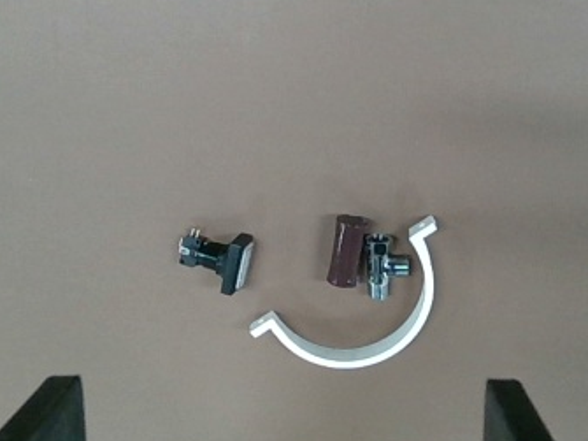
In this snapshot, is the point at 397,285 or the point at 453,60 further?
the point at 397,285

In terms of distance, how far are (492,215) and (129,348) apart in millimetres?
372

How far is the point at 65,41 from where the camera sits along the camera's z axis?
0.597 m

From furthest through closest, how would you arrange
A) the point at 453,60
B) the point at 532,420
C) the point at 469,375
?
1. the point at 469,375
2. the point at 453,60
3. the point at 532,420

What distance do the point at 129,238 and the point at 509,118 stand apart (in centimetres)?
36.6

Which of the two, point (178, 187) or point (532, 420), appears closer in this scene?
point (532, 420)

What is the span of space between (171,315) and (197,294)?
0.113ft

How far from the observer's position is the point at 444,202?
616 mm

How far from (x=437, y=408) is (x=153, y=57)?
0.430m

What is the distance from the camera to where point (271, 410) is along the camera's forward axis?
694 millimetres

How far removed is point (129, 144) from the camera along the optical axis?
62.2cm

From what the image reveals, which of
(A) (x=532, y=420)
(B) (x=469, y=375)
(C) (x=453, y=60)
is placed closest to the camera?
(A) (x=532, y=420)

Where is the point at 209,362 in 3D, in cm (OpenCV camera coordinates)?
(-8.1, 13.7, 68.3)

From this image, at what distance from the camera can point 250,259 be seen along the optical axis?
25.45 inches

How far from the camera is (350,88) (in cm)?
59.1

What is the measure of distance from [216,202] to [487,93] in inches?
10.34

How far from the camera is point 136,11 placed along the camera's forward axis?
23.00 inches

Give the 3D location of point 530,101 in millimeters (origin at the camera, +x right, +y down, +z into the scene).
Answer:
(209, -105, 582)

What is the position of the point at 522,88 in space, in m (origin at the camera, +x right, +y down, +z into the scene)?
(0.200, -0.115, 0.580)

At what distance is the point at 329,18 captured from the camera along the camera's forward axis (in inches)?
22.60

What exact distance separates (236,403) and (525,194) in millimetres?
347

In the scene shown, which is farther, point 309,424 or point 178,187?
point 309,424

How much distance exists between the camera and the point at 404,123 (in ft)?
1.959
